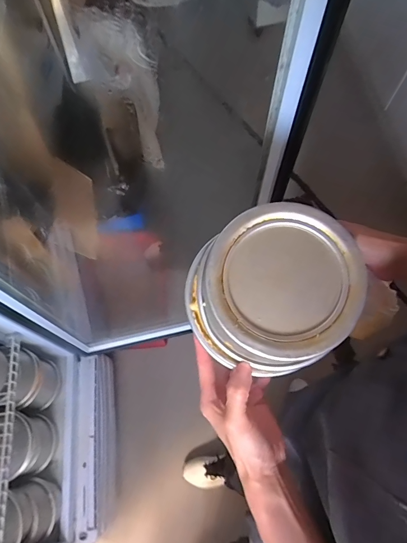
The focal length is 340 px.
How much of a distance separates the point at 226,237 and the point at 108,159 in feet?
4.45

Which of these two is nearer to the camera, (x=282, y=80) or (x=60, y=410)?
(x=282, y=80)

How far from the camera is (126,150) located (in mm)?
1453

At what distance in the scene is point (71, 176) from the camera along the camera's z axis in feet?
4.56

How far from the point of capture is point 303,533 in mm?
330

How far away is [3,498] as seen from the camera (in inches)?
28.36

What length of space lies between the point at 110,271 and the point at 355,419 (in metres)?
1.34

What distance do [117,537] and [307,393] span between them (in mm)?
1271

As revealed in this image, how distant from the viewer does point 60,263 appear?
4.273 ft

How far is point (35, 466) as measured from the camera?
0.96 metres

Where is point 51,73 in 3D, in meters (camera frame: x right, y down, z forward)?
(-0.617, -0.807, 1.394)

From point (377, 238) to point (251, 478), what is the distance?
28.8 centimetres

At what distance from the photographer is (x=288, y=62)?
0.39 m

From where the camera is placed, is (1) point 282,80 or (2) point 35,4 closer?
(1) point 282,80

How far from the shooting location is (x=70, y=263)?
1.35 meters

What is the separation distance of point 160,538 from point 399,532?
148.6 cm

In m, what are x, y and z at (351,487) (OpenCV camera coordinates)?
(0.121, 0.177, 0.280)

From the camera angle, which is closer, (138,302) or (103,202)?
(103,202)

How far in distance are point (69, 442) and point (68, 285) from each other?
53.5 cm

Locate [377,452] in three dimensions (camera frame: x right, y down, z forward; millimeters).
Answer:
(142, 148, 280)

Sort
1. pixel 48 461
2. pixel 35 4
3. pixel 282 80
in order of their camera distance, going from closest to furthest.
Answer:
pixel 282 80
pixel 48 461
pixel 35 4

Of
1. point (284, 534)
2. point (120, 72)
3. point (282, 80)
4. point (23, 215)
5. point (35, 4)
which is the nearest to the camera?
point (284, 534)

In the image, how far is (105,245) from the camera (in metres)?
1.54
